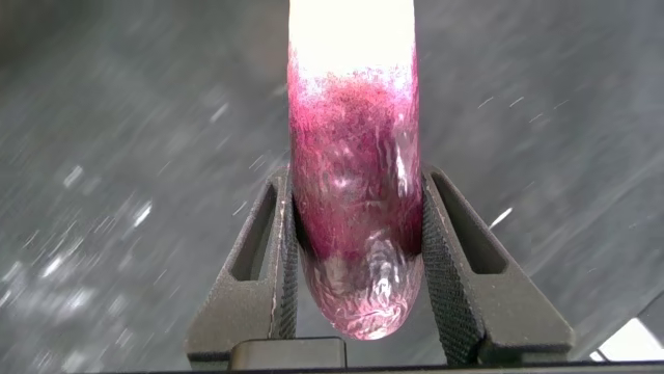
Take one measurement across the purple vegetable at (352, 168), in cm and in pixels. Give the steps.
Physical size ~ 4.0 cm
Edge pixels: (293, 171), (420, 166)
Size in the image = sqrt((420 - 293)**2 + (171 - 166)**2) = 127 px
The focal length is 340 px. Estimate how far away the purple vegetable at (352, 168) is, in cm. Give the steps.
Depth = focal length * physical size / size in the image = 340 * 4.0 / 127 = 10.7 cm
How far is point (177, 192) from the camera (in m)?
0.17
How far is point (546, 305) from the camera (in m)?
0.07
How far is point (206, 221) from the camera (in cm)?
18.1
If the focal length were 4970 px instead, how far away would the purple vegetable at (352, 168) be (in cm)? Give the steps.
Depth = focal length * physical size / size in the image = 4970 * 4.0 / 127 = 156.5 cm
